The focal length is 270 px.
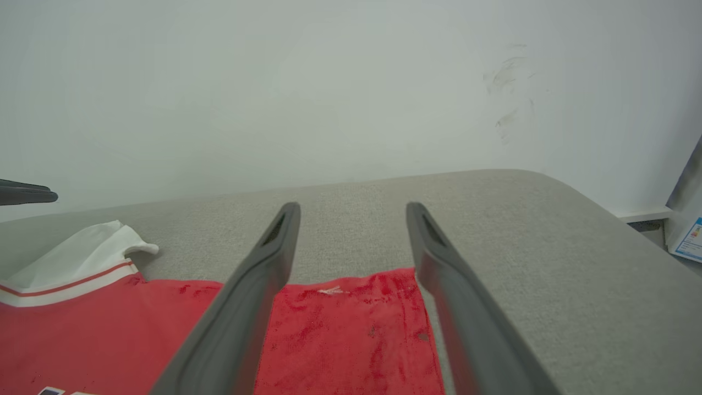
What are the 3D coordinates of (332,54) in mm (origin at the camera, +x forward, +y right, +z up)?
(511, -36, 275)

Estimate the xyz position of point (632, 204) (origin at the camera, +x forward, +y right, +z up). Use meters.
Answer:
(0.706, 0.772, -0.021)

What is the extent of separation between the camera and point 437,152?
615 mm

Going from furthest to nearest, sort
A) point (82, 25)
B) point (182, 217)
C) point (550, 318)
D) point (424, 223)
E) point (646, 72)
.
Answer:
point (646, 72)
point (82, 25)
point (182, 217)
point (550, 318)
point (424, 223)

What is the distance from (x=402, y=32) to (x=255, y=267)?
549mm

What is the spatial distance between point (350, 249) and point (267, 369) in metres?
0.13

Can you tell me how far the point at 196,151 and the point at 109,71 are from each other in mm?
218

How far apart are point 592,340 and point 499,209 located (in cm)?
17.0

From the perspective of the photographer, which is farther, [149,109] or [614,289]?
[149,109]

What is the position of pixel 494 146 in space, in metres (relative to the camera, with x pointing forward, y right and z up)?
(0.614, 0.331, 0.119)

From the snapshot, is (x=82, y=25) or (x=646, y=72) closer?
(x=82, y=25)

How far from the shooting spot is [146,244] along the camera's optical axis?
0.989 ft

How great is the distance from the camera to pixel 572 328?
195 millimetres

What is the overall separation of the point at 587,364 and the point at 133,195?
0.85m

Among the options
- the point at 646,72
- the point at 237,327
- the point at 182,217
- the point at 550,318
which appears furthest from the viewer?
the point at 646,72

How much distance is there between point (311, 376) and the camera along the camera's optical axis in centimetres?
17.6

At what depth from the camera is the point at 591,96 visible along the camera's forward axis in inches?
22.23

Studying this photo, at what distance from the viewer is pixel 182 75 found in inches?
20.45

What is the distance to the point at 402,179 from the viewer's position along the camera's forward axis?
42.8 cm

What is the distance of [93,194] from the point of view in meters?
0.65

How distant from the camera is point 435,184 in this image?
404mm

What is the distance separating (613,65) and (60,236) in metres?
1.04
